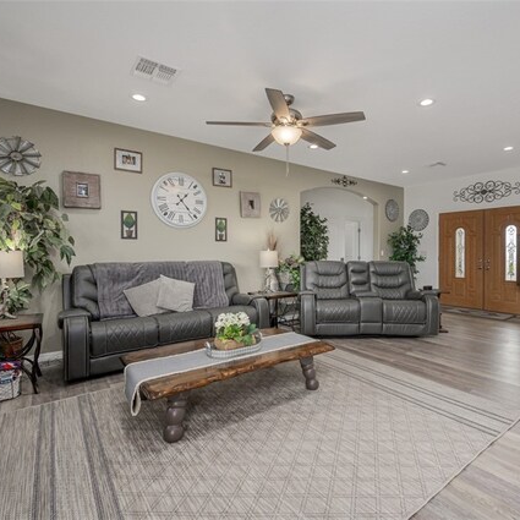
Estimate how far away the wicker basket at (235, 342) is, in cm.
238.8
